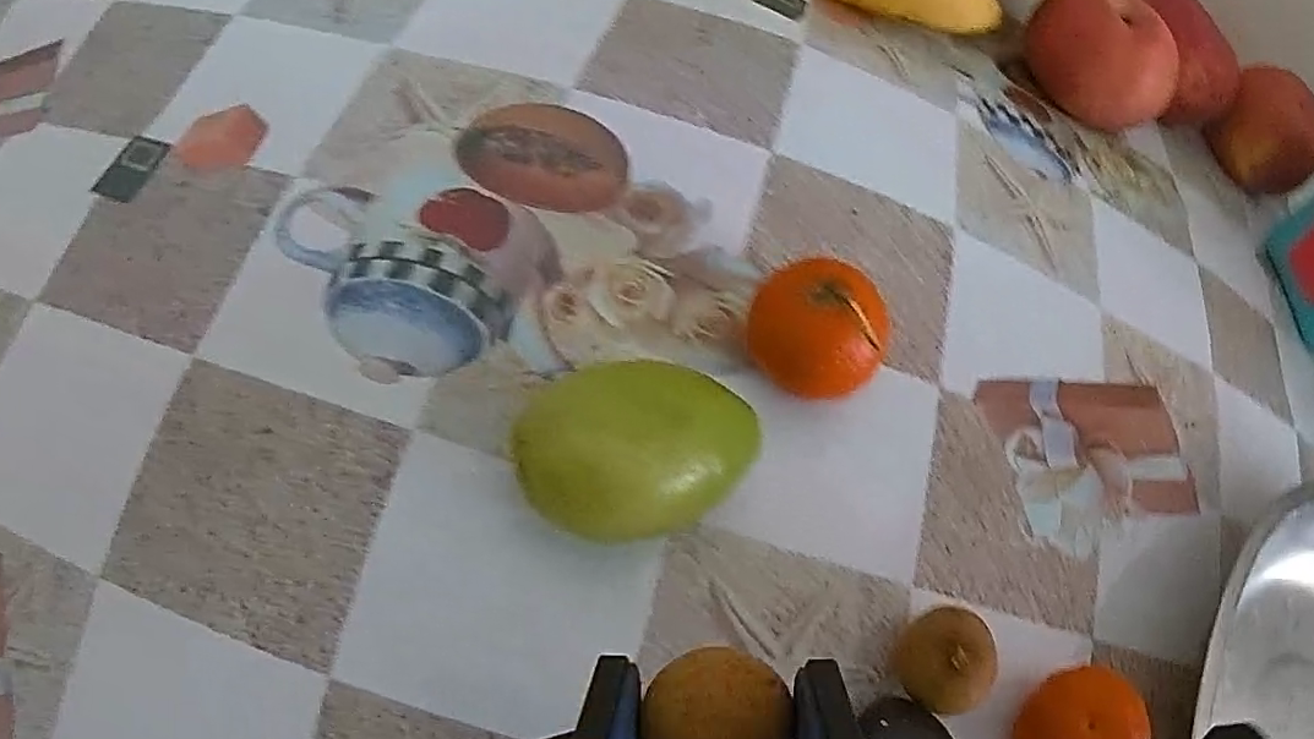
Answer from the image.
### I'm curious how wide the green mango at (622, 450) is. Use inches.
~1.5 in

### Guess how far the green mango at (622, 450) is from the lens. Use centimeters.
~14.9 cm

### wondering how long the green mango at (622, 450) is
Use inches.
~2.1 in

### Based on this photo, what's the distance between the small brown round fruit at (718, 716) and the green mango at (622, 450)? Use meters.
~0.059 m

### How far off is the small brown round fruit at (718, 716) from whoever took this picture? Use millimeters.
~111 mm

